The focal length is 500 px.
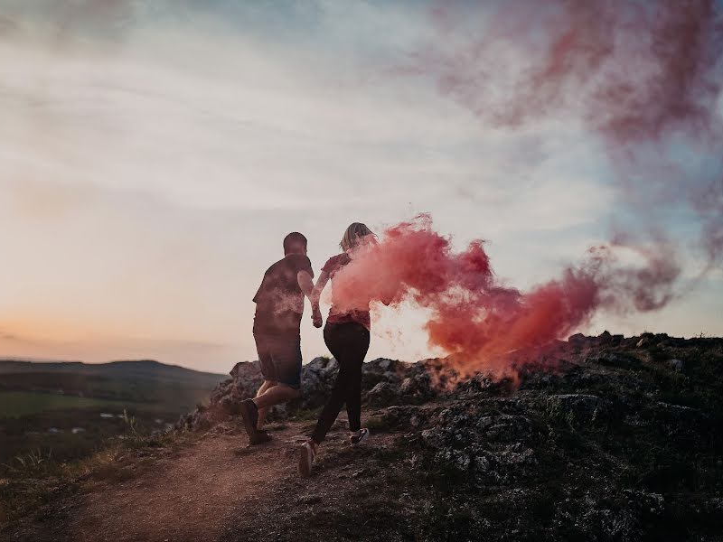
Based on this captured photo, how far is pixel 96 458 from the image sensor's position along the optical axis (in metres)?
10.4

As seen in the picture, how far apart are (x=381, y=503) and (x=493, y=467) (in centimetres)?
187

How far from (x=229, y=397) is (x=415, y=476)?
815 centimetres

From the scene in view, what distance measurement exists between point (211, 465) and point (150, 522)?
88.5 inches

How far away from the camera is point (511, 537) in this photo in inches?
240

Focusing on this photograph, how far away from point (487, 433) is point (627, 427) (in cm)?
268

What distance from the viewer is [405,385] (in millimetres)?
12287

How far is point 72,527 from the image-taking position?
22.2ft

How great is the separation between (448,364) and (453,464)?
5693mm

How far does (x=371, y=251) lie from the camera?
8136mm

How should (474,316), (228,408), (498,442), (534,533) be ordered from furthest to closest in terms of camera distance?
(228,408) → (474,316) → (498,442) → (534,533)

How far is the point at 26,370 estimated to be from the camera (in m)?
68.7

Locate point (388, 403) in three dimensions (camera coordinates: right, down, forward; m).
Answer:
(0.64, 3.19, 12.11)

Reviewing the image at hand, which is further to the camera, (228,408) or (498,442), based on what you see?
(228,408)

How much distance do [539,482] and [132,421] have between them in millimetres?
8790

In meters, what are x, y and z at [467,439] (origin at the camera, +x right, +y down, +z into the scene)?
(1.73, 2.75, 8.22)

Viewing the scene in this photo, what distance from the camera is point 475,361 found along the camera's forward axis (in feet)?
35.4

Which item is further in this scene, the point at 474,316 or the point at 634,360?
the point at 634,360

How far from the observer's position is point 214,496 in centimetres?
727

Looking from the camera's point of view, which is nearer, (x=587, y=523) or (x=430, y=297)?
(x=587, y=523)

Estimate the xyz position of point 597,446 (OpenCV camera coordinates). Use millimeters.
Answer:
(3902, 2908, 8361)

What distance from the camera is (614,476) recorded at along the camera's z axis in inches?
292

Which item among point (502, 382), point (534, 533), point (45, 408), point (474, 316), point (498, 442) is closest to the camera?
point (534, 533)
